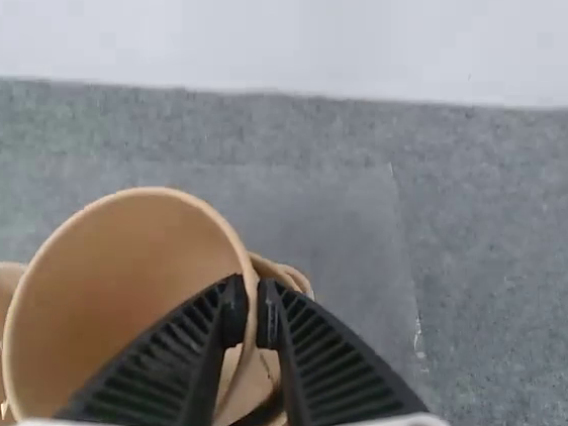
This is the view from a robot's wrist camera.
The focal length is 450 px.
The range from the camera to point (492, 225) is 17 in.
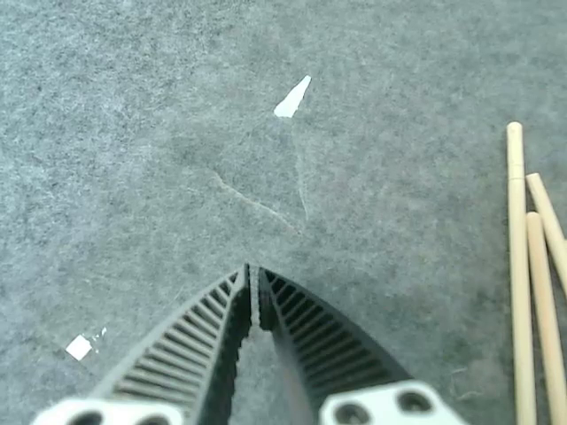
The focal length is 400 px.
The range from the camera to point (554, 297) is 6 in.
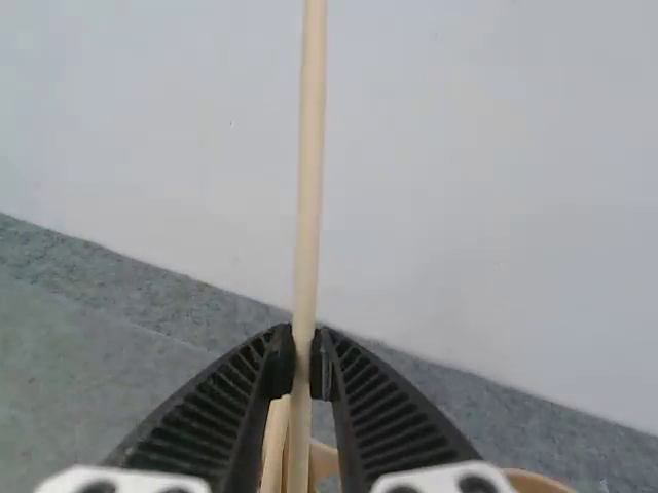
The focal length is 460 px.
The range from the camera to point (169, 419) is 3 in.
